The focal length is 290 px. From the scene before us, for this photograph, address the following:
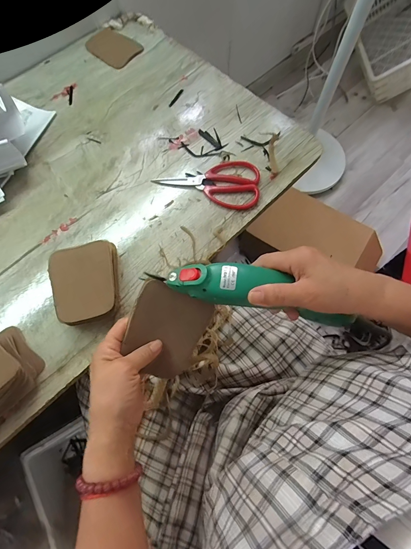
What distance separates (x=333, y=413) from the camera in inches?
9.52

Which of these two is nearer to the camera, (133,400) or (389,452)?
(389,452)

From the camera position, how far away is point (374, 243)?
99.7 centimetres

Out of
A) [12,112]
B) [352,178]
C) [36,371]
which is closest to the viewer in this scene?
[36,371]

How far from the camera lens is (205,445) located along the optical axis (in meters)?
0.408

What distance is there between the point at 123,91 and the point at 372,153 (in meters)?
1.085

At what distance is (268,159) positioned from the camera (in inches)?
21.78

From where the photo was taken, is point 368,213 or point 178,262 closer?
point 178,262

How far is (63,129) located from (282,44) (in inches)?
52.91

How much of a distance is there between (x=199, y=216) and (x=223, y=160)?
0.447 feet

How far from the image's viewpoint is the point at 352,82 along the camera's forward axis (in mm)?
1362

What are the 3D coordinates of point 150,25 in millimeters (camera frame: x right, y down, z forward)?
(-134, -601, 709)

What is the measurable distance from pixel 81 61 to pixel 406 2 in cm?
159.1

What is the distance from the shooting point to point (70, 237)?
50.1 cm

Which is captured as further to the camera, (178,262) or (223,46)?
(223,46)

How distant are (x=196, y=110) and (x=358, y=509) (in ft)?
2.149

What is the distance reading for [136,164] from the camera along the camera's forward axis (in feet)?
1.833

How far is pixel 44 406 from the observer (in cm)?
40.4

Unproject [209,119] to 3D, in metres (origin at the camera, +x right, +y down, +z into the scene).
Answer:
(0.009, -0.314, 0.595)

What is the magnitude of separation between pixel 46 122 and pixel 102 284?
403 millimetres

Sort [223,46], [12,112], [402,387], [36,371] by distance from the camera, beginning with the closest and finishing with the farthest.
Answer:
[402,387] < [36,371] < [12,112] < [223,46]

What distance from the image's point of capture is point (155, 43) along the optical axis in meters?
0.687

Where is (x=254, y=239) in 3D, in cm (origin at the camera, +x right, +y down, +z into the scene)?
(17.5, -12.5, 103.3)
